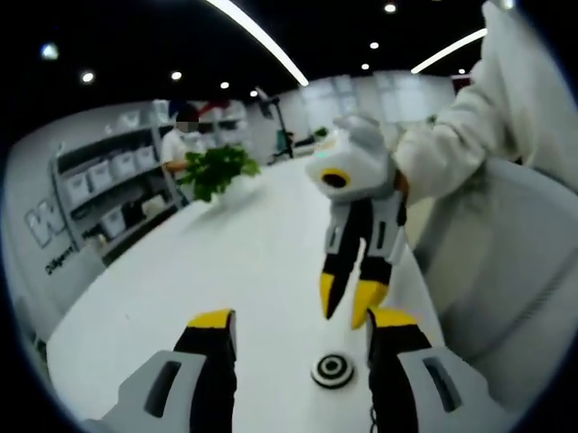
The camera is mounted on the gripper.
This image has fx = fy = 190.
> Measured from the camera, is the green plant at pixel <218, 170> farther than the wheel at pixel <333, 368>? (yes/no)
yes
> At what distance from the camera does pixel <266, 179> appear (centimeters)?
approximately 118 centimeters
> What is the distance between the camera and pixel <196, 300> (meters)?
approximately 0.31 meters
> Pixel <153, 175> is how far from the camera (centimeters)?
approximately 222 centimeters
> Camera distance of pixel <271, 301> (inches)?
approximately 11 inches
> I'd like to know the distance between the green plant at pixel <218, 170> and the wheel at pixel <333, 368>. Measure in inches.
approximately 29 inches
